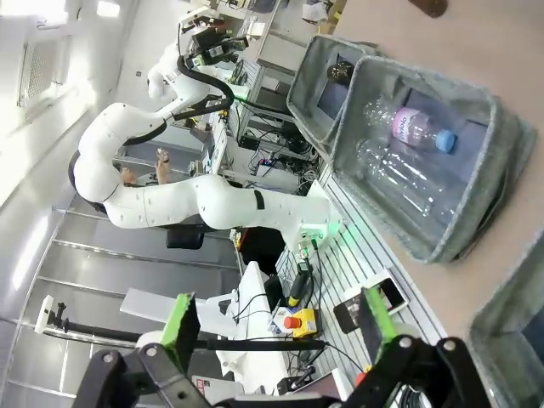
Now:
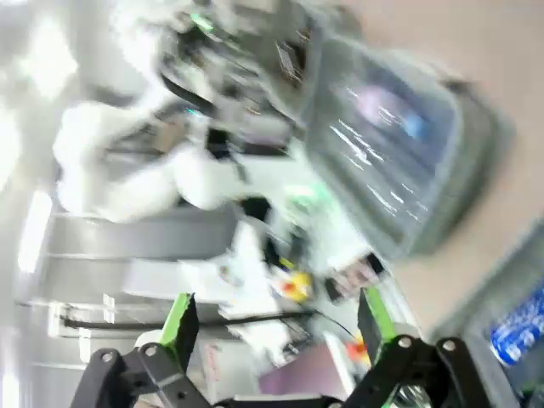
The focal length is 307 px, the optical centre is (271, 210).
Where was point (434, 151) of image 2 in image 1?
[463, 163]
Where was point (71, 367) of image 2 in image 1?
[49, 391]
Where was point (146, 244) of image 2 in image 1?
[140, 282]
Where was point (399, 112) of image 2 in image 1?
[430, 127]
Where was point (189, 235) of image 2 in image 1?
[183, 280]
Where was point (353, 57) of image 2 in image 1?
[385, 79]
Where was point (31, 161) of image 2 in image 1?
[36, 179]
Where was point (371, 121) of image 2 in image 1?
[403, 136]
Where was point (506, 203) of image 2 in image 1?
[534, 201]
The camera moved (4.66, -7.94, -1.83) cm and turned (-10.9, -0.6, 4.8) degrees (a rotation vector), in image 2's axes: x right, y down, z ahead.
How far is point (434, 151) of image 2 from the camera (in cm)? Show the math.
Same point in image 1: (463, 163)
Lens distortion: too large to triangulate
Depth by eye: about 36.7 cm
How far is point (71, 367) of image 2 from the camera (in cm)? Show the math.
Same point in image 1: (49, 391)
Lens distortion: too large to triangulate
Depth by eye: about 223.9 cm
